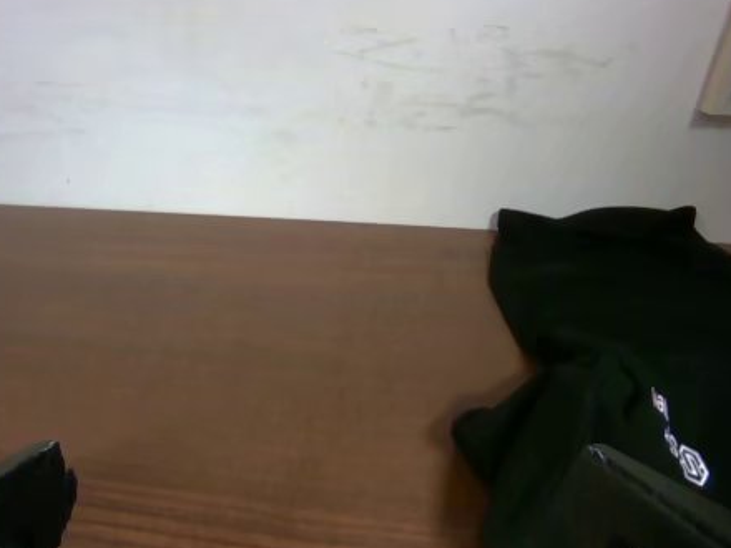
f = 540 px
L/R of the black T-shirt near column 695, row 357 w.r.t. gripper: right
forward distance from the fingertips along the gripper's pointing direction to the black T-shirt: 25.8 centimeters
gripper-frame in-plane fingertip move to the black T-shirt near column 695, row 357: 27.2 centimeters to the right, 14.7 centimeters down
